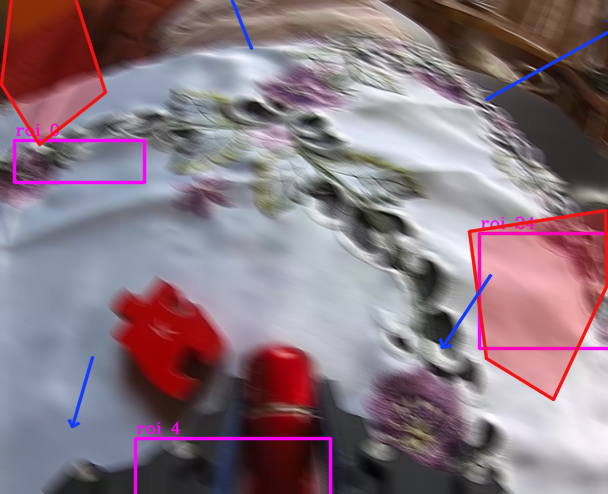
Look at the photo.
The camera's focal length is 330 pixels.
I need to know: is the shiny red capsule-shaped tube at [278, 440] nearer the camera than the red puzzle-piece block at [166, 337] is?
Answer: yes
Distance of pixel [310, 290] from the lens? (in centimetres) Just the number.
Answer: 13.8
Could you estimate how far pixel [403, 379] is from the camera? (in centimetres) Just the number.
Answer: 12.0
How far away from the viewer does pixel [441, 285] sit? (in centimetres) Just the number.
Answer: 14.7
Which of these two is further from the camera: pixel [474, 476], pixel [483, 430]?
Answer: pixel [483, 430]
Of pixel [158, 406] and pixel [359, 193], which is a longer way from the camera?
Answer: pixel [359, 193]
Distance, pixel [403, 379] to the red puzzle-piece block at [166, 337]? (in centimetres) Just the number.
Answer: 9.4
